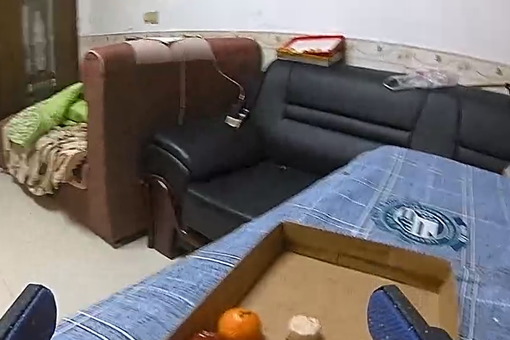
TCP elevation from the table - 15.2 cm
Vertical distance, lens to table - 23.6 cm
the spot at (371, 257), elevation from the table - 1.8 cm
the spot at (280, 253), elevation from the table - 0.0 cm
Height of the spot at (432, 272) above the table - 2.0 cm
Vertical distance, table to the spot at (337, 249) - 1.6 cm
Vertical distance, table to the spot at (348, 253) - 1.5 cm
